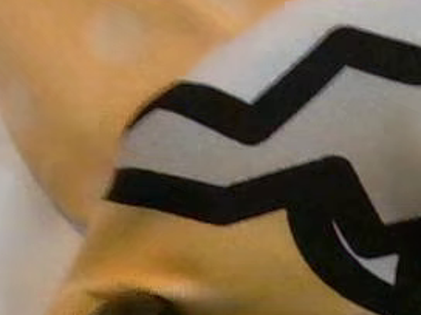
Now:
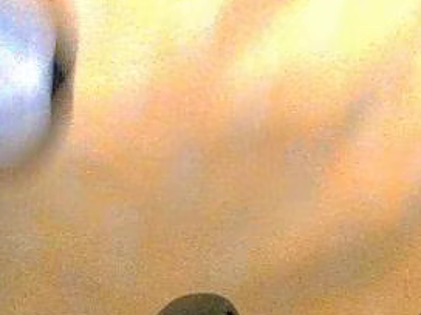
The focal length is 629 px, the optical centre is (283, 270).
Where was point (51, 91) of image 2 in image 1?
out of view
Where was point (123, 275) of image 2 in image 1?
out of view
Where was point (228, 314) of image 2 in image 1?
on the gripper
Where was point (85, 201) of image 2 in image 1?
out of view
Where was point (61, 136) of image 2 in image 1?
out of view
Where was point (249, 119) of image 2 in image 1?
out of view
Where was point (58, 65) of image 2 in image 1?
out of view
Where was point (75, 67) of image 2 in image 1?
out of view
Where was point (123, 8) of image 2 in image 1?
out of view
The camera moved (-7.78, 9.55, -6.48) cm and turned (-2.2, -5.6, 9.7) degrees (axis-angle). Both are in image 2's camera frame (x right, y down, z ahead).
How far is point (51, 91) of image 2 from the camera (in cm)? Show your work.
Match in image 1: out of view, so can't triangulate
Depth by eye ≈ 18.2 cm
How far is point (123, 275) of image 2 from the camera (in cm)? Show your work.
Match in image 1: out of view, so can't triangulate
Depth by eye ≈ 20.2 cm
